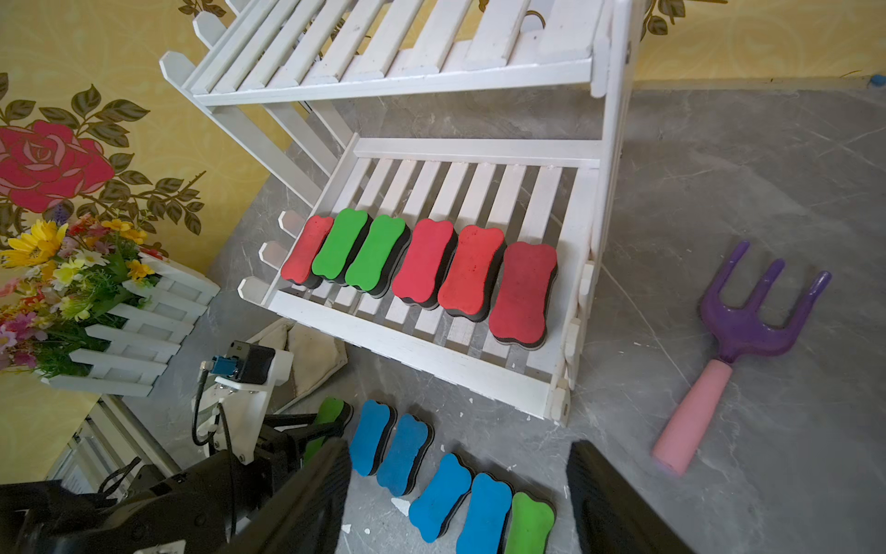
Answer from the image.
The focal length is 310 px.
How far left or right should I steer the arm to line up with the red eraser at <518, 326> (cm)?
4.4 cm to the right, more or less.

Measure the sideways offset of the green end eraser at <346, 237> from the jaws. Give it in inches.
Estimate: 4.1 in to the left.

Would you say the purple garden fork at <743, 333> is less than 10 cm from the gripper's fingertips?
nope

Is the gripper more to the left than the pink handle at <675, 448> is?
yep

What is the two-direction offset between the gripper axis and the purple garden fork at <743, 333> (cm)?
Move 26.7 cm to the right and 8.3 cm down.

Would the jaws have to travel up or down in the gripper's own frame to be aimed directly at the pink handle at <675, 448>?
To aim directly at the pink handle at <675, 448>, the end effector must shift, in its own frame, down.

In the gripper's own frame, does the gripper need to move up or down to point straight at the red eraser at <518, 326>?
In the gripper frame, the vertical direction toward the red eraser at <518, 326> is down.

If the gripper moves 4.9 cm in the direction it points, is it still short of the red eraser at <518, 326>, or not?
yep

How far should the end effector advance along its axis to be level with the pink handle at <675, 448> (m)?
Looks like 0.114 m.

